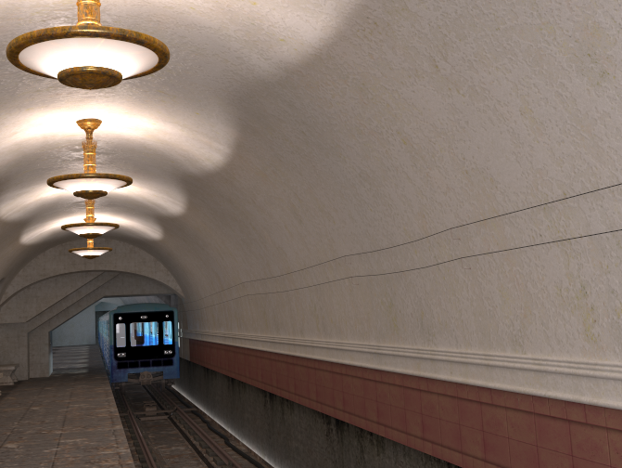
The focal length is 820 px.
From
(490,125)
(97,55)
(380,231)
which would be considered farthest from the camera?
(380,231)

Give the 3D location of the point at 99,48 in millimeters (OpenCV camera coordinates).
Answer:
(-1252, -1095, 4781)

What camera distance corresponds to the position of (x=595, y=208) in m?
4.64

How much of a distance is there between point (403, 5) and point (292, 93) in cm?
230

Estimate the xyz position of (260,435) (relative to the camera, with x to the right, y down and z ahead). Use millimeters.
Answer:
(-924, 3688, 15187)

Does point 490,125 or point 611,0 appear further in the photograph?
point 490,125

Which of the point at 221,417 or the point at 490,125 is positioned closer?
the point at 490,125

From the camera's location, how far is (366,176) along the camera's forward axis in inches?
289

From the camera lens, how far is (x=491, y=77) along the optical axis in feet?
15.9

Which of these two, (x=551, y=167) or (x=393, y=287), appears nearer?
(x=551, y=167)

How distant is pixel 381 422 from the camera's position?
8585mm

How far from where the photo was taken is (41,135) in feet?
33.0

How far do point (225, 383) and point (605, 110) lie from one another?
51.5ft

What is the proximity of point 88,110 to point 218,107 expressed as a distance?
1819mm

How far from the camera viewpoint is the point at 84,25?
461cm

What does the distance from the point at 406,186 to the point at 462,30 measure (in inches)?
85.4

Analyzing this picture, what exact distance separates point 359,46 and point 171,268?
1828cm

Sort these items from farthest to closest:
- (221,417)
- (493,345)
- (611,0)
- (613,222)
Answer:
(221,417) → (493,345) → (613,222) → (611,0)

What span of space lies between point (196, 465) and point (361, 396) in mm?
7275

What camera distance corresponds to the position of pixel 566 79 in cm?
432

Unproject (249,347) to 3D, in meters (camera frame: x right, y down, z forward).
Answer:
(-1.14, 2.10, 15.28)

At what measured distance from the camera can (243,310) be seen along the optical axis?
51.5 ft

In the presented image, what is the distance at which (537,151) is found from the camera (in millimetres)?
4908
